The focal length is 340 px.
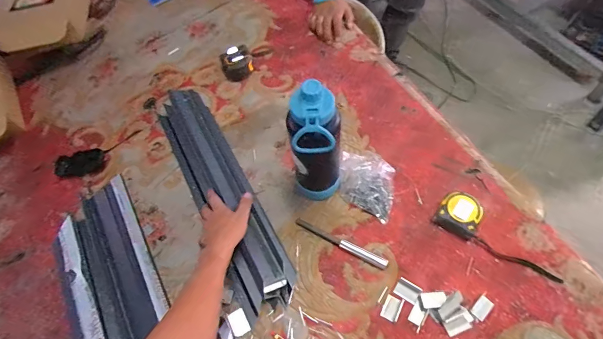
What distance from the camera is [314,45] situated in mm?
941

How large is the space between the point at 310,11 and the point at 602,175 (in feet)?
4.921

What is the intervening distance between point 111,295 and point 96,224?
160 mm

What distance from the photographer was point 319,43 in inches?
37.13

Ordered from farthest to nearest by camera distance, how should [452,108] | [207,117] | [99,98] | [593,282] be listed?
[452,108], [99,98], [207,117], [593,282]

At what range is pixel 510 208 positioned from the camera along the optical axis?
688 millimetres

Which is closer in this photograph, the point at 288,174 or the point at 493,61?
the point at 288,174

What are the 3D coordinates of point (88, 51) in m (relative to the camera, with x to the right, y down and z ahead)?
(-0.618, -0.341, 0.993)

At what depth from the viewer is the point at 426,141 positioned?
2.524ft

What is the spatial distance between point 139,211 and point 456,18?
2.069 m

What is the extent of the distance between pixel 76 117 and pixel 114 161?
214mm

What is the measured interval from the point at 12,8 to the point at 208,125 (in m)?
0.728

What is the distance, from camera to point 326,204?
72.9cm

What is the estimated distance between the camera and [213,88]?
900 millimetres

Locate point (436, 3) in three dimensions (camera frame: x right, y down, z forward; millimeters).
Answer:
(817, -1006, 2102)

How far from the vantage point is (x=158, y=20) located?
1145 mm

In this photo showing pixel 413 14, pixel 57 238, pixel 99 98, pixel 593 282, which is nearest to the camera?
pixel 593 282

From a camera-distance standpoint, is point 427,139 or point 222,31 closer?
point 427,139

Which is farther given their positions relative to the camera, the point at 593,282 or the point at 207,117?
the point at 207,117

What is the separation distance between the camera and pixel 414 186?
0.731 m

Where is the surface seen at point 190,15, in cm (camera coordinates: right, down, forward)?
(-40.1, -55.7, 124.4)

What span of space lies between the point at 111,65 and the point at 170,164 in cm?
38.8

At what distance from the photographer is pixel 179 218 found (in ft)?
2.439
